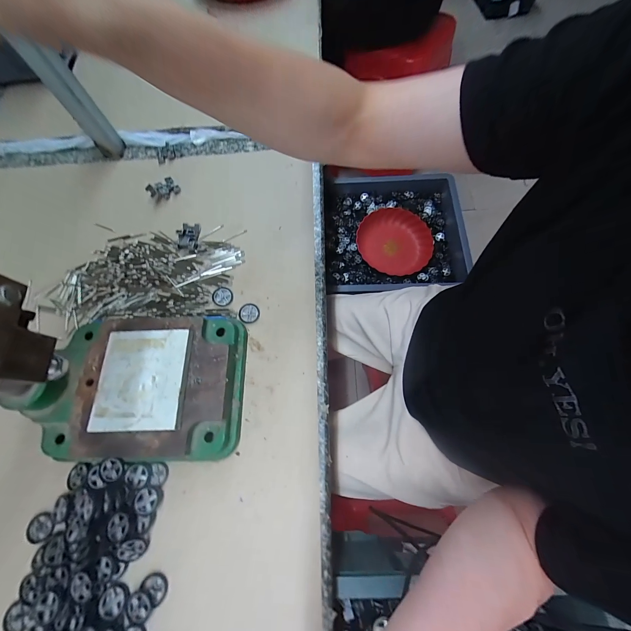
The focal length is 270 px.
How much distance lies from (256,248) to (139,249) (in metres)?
0.178

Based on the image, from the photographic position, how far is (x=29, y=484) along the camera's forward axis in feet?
1.161

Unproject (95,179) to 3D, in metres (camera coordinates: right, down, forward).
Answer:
(-0.376, -0.233, 0.466)

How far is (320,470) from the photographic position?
0.996ft

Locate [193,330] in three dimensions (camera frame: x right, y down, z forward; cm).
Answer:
(-14.4, 1.7, 32.2)

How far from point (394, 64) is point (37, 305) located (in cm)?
108.8

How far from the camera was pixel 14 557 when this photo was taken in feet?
1.050

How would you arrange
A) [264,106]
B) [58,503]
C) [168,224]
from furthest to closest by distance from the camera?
[168,224], [58,503], [264,106]

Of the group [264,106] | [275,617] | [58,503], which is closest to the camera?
[264,106]

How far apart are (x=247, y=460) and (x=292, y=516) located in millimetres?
75

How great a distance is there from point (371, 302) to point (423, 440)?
26.9cm

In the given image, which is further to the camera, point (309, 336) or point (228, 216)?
point (228, 216)

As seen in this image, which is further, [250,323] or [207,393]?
[250,323]

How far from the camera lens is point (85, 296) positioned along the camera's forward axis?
1.266 feet

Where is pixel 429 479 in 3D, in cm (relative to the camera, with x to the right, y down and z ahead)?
(16.5, 23.8, 39.6)

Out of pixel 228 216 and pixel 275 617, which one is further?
pixel 228 216

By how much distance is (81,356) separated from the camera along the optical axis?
1.054 feet

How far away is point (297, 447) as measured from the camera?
1.024 feet

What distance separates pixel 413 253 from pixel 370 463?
0.690 m

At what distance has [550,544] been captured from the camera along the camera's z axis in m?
0.229

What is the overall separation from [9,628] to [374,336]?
1.905 feet

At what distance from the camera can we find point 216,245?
1.340ft

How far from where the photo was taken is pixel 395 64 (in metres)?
0.838
